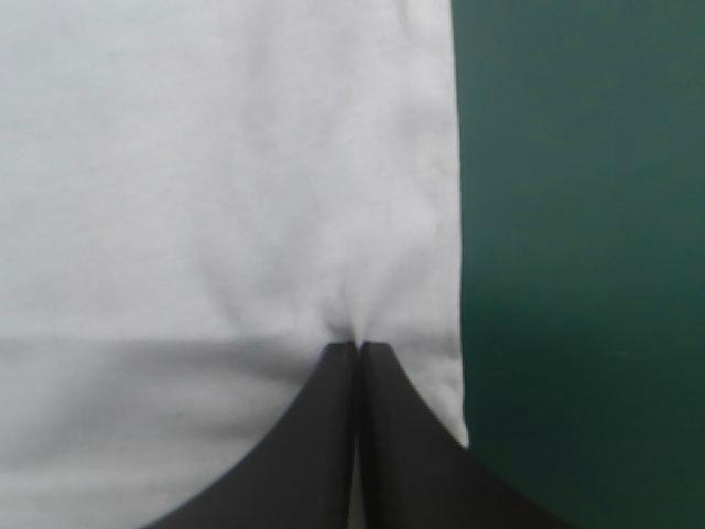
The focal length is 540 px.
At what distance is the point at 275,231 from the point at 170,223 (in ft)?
0.068

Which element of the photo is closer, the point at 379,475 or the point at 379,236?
the point at 379,475

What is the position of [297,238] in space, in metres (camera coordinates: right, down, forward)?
(-0.011, 0.000, 0.112)

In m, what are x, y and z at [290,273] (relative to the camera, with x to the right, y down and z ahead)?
(-0.013, 0.007, 0.113)

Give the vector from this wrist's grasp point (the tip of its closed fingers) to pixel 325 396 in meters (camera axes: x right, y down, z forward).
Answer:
(-0.006, -0.005, -0.029)

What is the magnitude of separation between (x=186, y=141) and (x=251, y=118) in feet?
0.044

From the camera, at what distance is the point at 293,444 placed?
0.079 meters

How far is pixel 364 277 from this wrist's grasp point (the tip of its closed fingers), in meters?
0.026

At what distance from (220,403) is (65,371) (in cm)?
3.1

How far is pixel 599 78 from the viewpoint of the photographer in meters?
0.095

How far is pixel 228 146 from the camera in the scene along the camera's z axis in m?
0.109

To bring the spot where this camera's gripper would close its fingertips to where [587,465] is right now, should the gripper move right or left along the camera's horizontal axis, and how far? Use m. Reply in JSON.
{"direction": "right", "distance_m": 0.047}

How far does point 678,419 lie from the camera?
108 millimetres

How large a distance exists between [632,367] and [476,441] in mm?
34

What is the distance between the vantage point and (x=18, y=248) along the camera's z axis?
0.104 metres

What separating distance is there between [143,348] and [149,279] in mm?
14

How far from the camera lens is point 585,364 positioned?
108 mm

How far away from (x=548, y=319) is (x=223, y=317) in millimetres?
65

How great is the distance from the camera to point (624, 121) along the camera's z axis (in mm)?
97

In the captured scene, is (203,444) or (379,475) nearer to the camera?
(379,475)

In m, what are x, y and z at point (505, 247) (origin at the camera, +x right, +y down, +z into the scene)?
(0.029, 0.002, 0.102)

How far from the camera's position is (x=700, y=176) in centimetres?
9.8

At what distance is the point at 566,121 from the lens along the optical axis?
9.7cm
